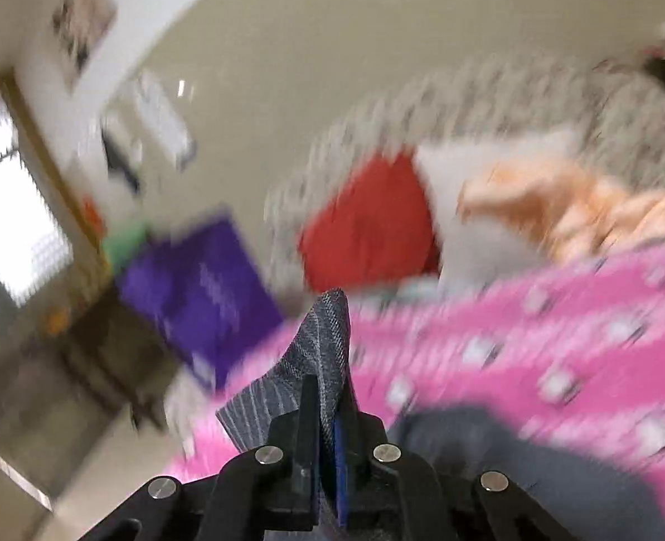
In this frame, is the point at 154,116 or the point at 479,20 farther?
the point at 154,116

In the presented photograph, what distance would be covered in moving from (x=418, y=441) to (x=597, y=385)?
0.200 metres

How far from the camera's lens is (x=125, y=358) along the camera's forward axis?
212.9 centimetres

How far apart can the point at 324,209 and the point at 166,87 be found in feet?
3.501

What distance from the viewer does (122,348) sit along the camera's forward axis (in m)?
2.130

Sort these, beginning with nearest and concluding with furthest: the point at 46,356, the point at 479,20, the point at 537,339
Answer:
the point at 537,339 → the point at 479,20 → the point at 46,356

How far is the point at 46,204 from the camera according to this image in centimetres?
180.4

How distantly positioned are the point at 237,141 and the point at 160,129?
19.06 inches

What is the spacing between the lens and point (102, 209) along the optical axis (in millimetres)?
1950

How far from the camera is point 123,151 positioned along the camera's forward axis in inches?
62.89

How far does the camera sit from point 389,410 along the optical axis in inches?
15.02

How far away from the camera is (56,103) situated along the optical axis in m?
1.554

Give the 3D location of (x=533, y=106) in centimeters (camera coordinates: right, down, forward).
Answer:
(47.9, -39.6, 65.4)

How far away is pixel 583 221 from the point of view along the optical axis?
50.7 centimetres

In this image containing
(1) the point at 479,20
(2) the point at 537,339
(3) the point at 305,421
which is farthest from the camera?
(1) the point at 479,20

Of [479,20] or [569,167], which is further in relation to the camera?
[479,20]

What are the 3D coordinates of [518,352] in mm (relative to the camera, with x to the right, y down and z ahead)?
(219, 92, 356)

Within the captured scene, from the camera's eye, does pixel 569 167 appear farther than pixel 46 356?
No

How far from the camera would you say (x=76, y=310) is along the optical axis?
4.446 feet

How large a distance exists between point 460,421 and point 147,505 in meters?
0.316

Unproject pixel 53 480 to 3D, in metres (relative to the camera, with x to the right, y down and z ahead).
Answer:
(-1.913, 1.405, 1.447)

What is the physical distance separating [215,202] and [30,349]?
165.1 cm

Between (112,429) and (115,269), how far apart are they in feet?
3.723
